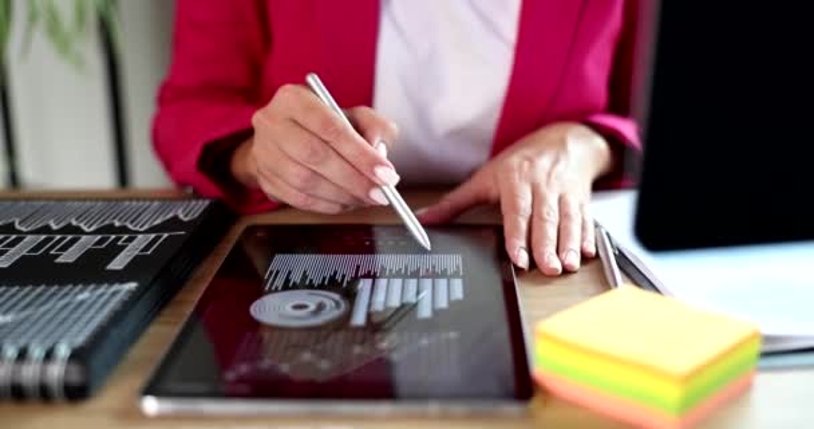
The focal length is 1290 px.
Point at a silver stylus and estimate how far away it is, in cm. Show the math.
Position in the image: (386, 188)
Opposite edges: (309, 73), (430, 248)
Size in pixels = sqrt((430 - 309)^2 + (248 - 73)^2) = 213 px
True size: about 12.7 cm
Depth = focal length * true size / size in pixels = 1290 * 12.7 / 213 = 76.9 cm
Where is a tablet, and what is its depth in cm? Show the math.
Position in the image: (352, 326)
Opposite edges: (173, 342), (518, 313)
Size in pixels = sqrt((518 - 173)^2 + (342 - 313)^2) = 346 px
True size: about 17.3 cm
Depth = focal length * true size / size in pixels = 1290 * 17.3 / 346 = 64.5 cm
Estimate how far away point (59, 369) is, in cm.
59.6
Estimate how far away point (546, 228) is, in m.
0.770
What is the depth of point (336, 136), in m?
0.772
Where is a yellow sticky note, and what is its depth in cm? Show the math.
Position in the image: (648, 333)
Opposite edges: (541, 322), (758, 338)
Size in pixels = sqrt((758 - 541)^2 + (338 - 322)^2) = 218 px
True size: about 10.1 cm
Depth = focal length * true size / size in pixels = 1290 * 10.1 / 218 = 59.8 cm
